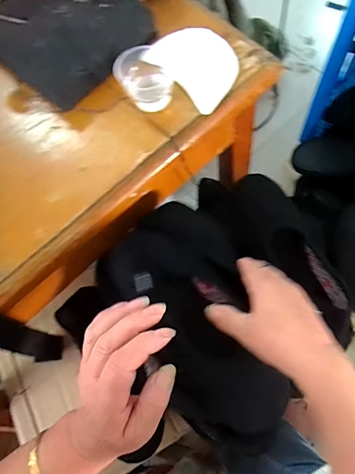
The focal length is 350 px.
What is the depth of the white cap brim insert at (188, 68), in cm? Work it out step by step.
Endpoints: (156, 41), (221, 102)
Physical size ≈ 9.9 cm
Apparent size = √((221 − 156)² + (102 − 41)²) = 89 px
Distance from the camera = focal length × physical size / apparent size = 350 × 9.9 / 89 = 38.9 cm
